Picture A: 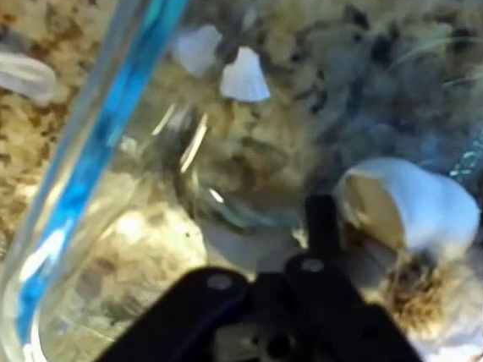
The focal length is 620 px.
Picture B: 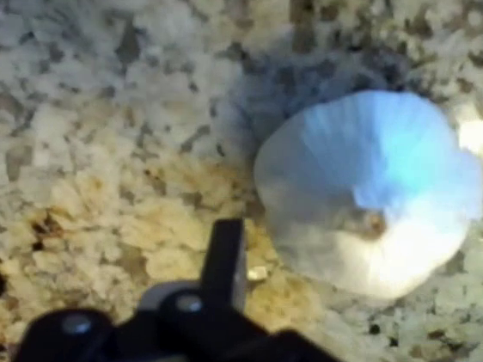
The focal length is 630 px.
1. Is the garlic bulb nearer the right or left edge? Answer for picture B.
Right.
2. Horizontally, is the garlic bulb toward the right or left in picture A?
Right.
